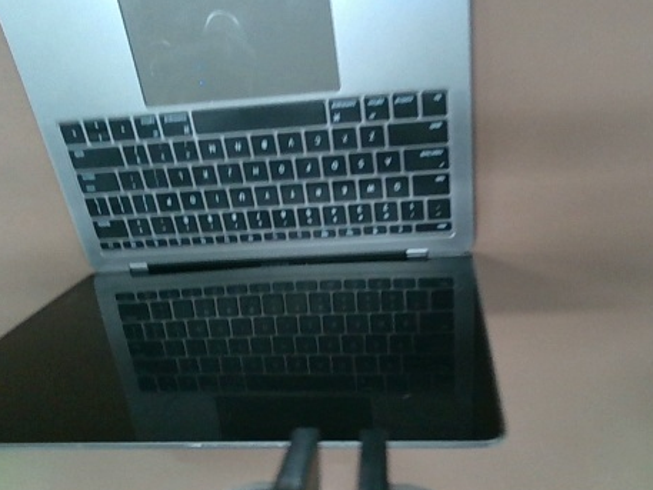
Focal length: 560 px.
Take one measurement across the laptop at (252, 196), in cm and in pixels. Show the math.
Actual size ≈ 30.3 cm
Edge pixels: (71, 214), (472, 175)
Apparent size = √((472 − 71)² + (214 − 175)²) = 403 px
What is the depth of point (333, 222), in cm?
40.6
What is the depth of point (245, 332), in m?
0.34
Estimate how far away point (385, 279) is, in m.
0.39
